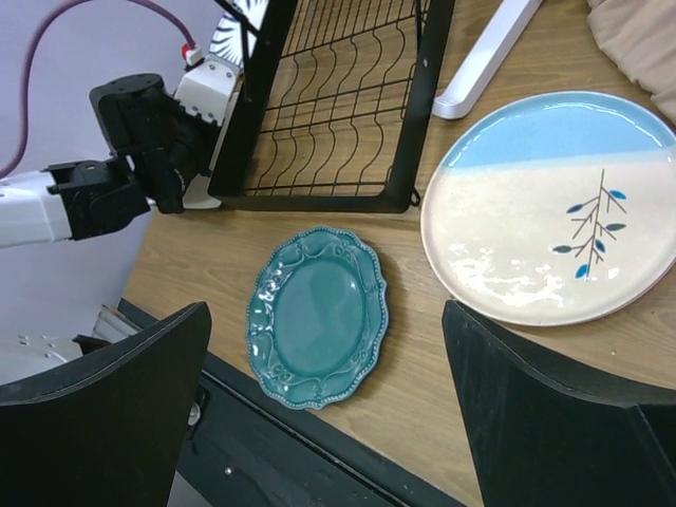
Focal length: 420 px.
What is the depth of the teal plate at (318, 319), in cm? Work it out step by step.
Actual size ≈ 20.0 cm
Edge pixels: (317, 227), (317, 408)
Apparent size = 408 − 227 = 181 px
Distance from the camera = focal length × actual size ÷ apparent size = 420 × 20.0 ÷ 181 = 46.4 cm
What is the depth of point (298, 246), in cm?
50.3
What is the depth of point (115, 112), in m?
0.391
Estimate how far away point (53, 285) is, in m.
0.733
